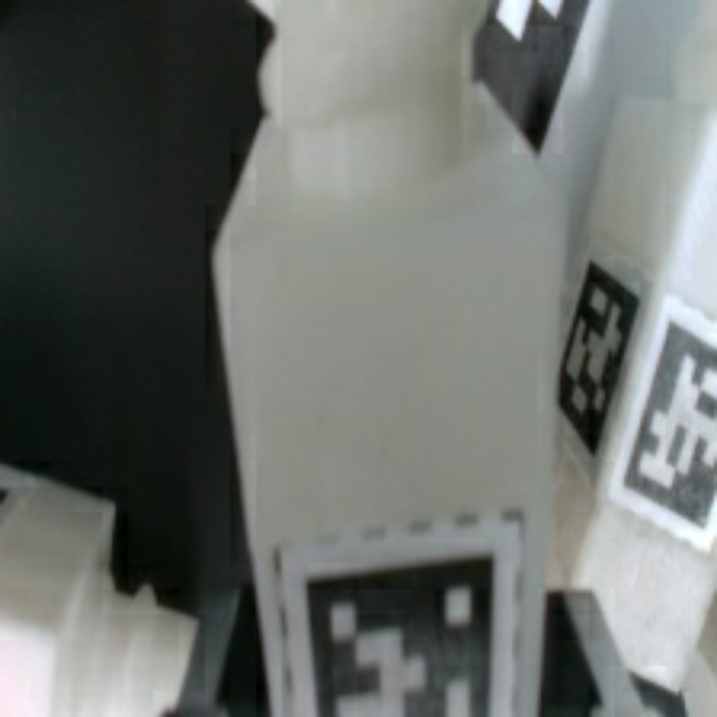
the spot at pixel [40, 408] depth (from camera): 4.6 inches
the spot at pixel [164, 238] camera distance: 4.5 inches
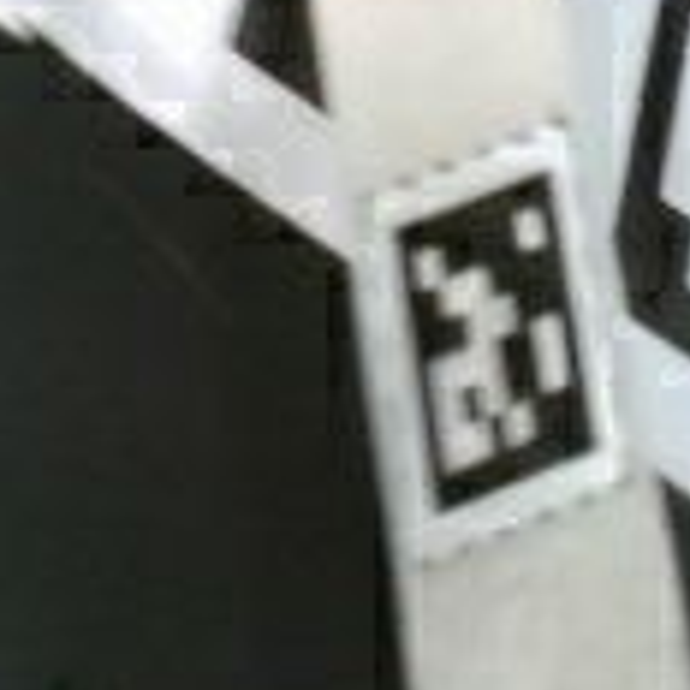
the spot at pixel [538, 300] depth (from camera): 4.2 inches
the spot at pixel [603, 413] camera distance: 4.1 inches
